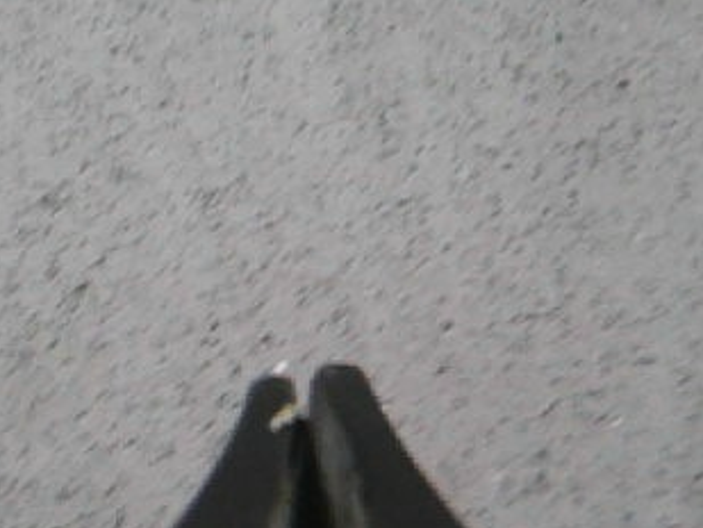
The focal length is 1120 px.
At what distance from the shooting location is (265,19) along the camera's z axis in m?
0.36

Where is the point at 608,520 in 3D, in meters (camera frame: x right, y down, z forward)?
(0.054, 0.053, 0.247)

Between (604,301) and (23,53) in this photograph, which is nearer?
(604,301)

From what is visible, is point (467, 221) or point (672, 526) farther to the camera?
point (467, 221)

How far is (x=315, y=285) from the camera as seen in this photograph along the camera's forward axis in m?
0.29

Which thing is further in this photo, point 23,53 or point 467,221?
point 23,53

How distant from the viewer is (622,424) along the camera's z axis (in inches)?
10.20

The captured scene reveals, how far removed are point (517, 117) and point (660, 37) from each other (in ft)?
0.17

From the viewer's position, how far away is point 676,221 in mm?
289

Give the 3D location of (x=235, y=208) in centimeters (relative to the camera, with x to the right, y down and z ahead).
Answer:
(-3.3, -1.6, 31.4)

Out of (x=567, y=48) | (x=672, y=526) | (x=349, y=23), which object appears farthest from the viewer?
(x=349, y=23)

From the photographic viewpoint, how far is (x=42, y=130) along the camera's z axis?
345 mm

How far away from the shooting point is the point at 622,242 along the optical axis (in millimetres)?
289

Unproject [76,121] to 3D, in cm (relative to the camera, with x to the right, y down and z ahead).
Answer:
(-8.6, -4.4, 34.5)

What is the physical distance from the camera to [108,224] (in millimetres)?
317

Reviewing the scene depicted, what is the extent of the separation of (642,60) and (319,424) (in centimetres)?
25.1

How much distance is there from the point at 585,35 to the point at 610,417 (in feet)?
0.42

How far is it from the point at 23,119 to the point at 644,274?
0.639 ft

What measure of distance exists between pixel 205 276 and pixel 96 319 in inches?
1.21

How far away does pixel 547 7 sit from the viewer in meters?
0.34

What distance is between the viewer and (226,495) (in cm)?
9.0

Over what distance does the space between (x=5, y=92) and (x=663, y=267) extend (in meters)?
0.21

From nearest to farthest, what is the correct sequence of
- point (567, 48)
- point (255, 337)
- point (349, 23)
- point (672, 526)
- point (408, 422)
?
point (672, 526), point (408, 422), point (255, 337), point (567, 48), point (349, 23)
